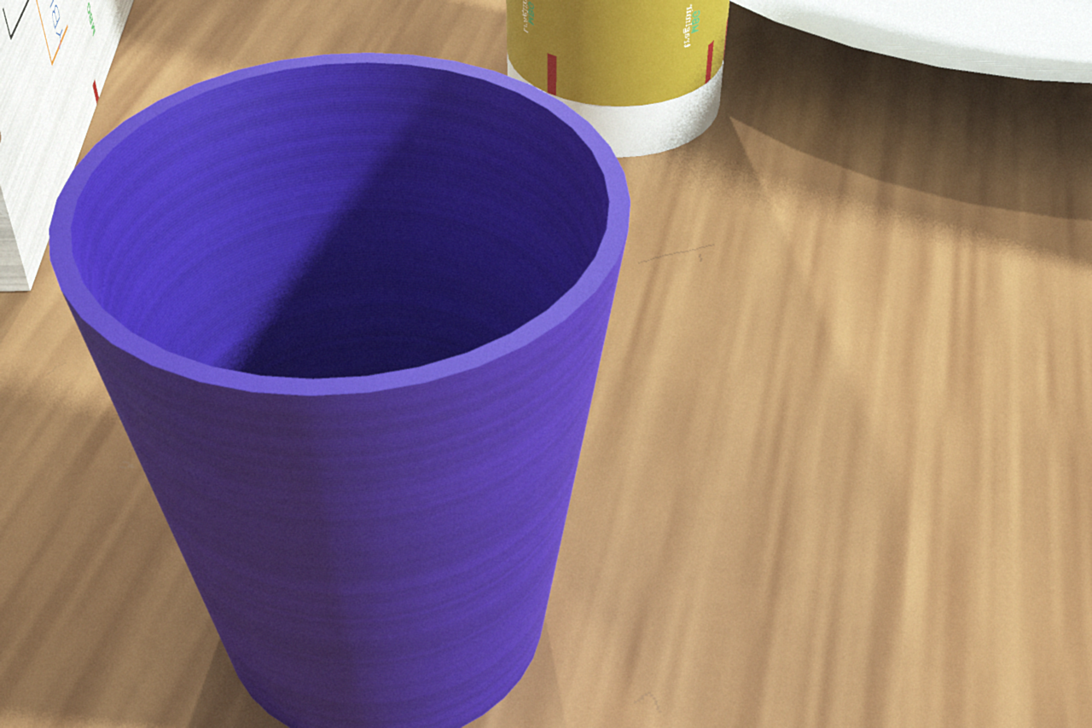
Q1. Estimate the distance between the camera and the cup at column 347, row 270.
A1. 26.7 centimeters

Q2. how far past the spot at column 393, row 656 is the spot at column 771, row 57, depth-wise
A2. 19.0 centimeters

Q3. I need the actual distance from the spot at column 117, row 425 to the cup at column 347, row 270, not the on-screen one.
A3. 7.8 centimeters

